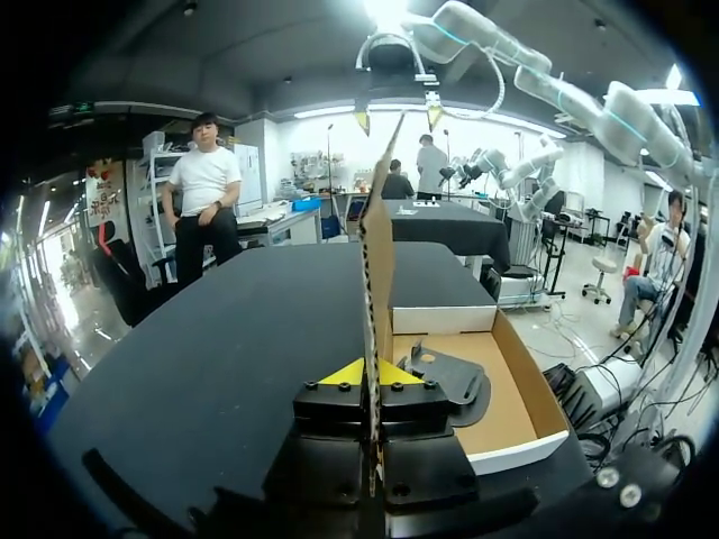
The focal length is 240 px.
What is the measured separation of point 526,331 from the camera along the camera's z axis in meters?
1.394

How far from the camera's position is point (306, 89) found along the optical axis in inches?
131.34

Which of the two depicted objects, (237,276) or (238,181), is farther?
(238,181)

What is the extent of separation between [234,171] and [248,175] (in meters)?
2.817

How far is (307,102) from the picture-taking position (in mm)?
3487

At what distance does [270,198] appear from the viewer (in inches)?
163.48

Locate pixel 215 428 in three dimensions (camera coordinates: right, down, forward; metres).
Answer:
(-0.154, 0.150, 0.162)

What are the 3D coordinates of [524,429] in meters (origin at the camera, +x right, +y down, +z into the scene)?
(0.140, 0.139, 0.149)

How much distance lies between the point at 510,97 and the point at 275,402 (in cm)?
520.0

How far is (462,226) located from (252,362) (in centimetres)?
114.4

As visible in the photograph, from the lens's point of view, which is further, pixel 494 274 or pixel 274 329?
pixel 494 274

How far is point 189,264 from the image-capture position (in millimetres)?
1172

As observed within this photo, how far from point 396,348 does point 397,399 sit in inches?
8.32

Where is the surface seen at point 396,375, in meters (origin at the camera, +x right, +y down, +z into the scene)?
(0.010, 0.040, 0.091)

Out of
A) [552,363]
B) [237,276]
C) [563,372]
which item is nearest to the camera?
[237,276]

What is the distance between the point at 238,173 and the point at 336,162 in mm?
3456

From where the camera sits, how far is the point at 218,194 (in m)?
1.223

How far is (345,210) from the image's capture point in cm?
439.9

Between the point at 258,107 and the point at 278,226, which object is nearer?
the point at 278,226

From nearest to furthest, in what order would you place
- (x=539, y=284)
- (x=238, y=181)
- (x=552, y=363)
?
(x=552, y=363) → (x=238, y=181) → (x=539, y=284)

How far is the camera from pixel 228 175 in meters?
1.249

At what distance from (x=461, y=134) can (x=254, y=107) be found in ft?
13.324

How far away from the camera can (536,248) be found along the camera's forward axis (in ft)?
5.369
